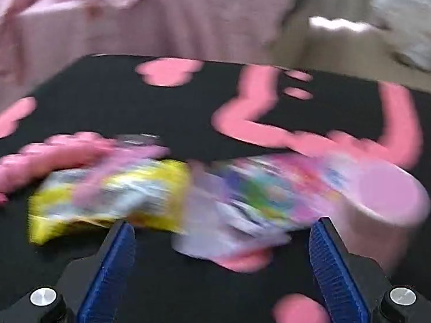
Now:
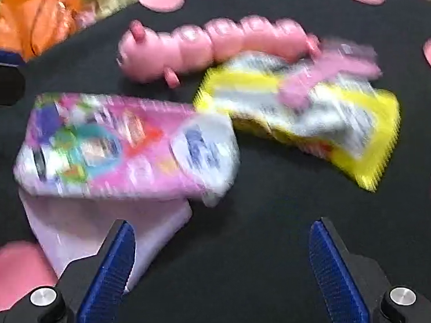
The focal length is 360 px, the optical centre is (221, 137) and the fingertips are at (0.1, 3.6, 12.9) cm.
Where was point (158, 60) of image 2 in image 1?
out of view
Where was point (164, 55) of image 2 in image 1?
out of view
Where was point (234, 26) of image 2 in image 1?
[41, 148]
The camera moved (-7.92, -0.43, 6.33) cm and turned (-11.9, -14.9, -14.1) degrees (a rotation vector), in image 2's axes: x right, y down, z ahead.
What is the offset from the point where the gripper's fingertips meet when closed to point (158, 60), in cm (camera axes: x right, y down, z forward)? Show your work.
In image 1: out of view, so can't triangulate
Estimated depth ≈ 23.0 cm
Right of the camera ≈ -4.1 cm
Down from the camera ≈ -5.1 cm
Offset = (right, down, depth) - fingertips = (-4.1, -5.1, 23.0) - (0.1, 3.6, 12.9) = (-4.2, -8.7, 10.1) cm
Between the fingers? no
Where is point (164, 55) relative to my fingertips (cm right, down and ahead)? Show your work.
In image 1: out of view, so can't triangulate
Estimated depth ≈ 23.2 cm
Right of the camera ≈ -3.8 cm
Down from the camera ≈ -5.4 cm
Offset = (right, down, depth) - fingertips = (-3.8, -5.4, 23.2) - (0.1, 3.6, 12.9) = (-3.9, -9.0, 10.3) cm
Between the fingers? no
